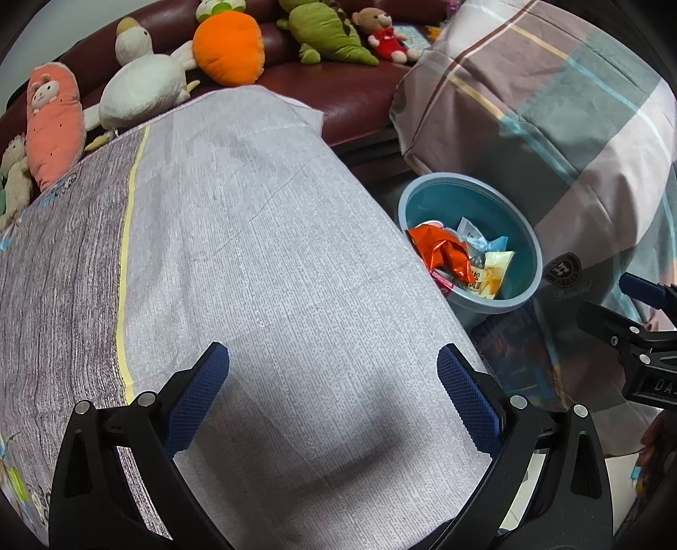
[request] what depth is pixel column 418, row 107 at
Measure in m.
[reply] 0.417 meters
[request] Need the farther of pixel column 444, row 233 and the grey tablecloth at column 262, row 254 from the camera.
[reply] Pixel column 444, row 233
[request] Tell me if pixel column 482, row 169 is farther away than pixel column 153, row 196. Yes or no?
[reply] Yes
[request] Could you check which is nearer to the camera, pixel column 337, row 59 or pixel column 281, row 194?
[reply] Pixel column 281, row 194
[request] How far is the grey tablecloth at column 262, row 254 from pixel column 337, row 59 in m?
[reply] 0.826 meters
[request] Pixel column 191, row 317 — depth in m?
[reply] 0.177 meters
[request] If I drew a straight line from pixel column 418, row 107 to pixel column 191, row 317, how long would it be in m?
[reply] 0.518 meters
